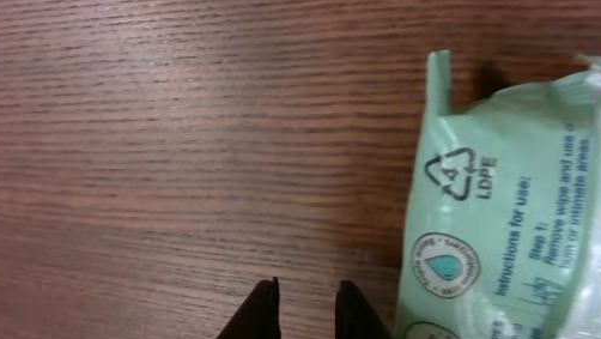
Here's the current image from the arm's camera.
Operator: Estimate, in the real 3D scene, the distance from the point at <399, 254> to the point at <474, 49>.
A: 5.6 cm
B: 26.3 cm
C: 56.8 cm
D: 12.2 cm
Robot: A
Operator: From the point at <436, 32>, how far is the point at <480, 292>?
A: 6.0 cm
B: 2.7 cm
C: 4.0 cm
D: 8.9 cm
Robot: A
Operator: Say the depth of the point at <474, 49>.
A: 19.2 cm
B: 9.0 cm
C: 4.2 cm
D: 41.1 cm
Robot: B
